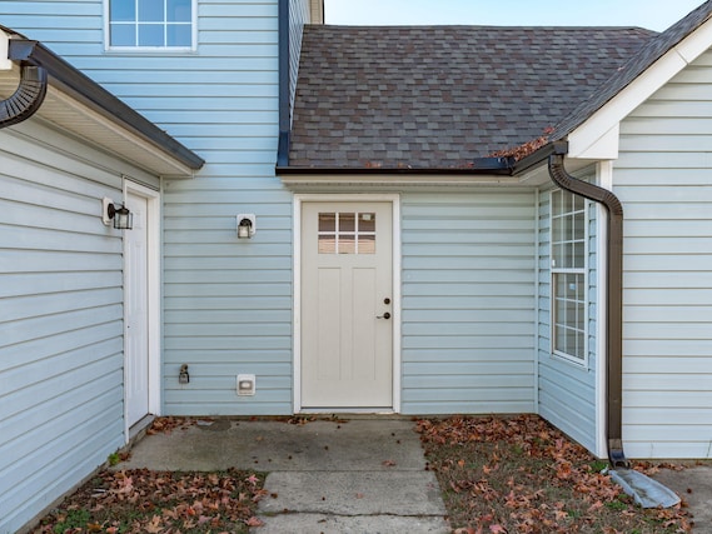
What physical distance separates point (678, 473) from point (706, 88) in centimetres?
279

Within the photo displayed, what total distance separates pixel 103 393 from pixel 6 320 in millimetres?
1325

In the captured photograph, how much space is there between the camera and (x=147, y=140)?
13.6 feet

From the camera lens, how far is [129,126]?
3700 millimetres

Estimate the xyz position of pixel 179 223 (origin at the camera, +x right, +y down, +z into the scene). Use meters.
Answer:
(-1.69, -0.42, 5.60)

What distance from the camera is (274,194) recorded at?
5.62m

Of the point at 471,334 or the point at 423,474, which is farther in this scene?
the point at 471,334

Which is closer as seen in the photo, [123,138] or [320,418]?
[123,138]

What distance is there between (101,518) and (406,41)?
5.99 metres

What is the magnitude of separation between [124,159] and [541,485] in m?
3.89

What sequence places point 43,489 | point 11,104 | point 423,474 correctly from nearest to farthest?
point 11,104
point 43,489
point 423,474

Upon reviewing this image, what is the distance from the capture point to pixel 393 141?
18.7ft

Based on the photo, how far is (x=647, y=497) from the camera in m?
3.61

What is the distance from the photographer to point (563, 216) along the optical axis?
16.8ft

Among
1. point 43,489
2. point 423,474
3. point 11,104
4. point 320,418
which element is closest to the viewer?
point 11,104

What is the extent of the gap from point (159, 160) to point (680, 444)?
457 cm

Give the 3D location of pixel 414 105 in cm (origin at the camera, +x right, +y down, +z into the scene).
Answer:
(62, -169, 613)

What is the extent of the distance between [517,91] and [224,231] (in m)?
3.52

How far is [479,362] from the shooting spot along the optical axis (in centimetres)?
571

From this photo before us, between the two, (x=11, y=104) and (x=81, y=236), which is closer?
(x=11, y=104)

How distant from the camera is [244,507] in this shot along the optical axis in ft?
11.9

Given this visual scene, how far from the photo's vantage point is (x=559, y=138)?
430 cm

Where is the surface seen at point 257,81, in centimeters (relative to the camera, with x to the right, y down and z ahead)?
(-95, -178, 563)
